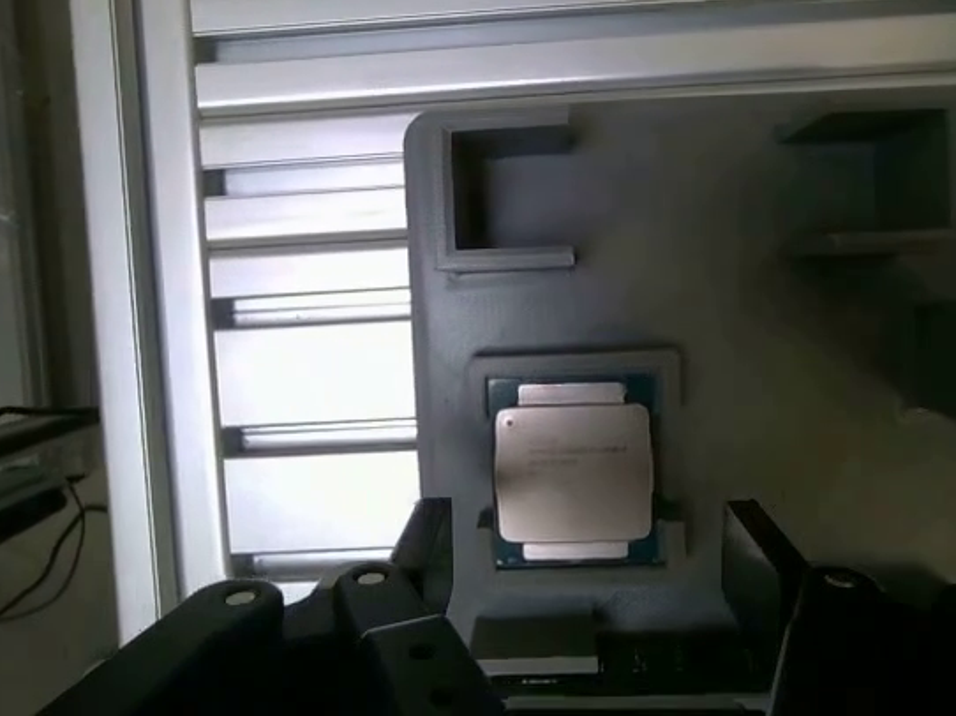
Q: Give me the width of the cpu at [572, 478], please. Use a full sentence.
A: The width of the cpu at [572, 478] is 42 millimetres.
